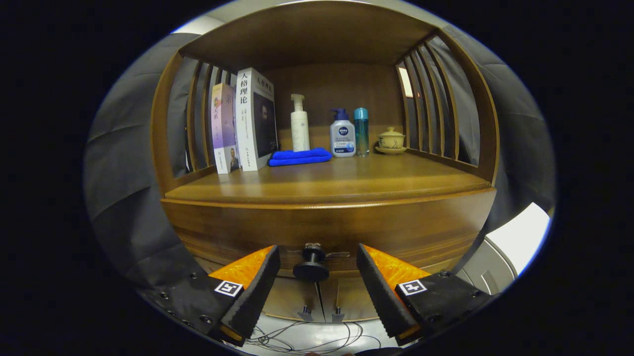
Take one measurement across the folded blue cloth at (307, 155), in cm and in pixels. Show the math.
Actual span ≈ 13.3 cm
Edge pixels: (269, 159), (330, 154)
Span in the image = √((330 − 269)² + (159 − 154)²) = 61 px
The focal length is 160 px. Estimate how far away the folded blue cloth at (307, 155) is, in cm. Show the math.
Depth = focal length × actual span ÷ span in the image = 160 × 13.3 ÷ 61 = 34.9 cm
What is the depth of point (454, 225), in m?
0.14
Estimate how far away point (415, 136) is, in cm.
39.9
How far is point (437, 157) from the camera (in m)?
0.29
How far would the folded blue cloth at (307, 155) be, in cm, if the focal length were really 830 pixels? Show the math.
Depth = focal length × actual span ÷ span in the image = 830 × 13.3 ÷ 61 = 181.0 cm
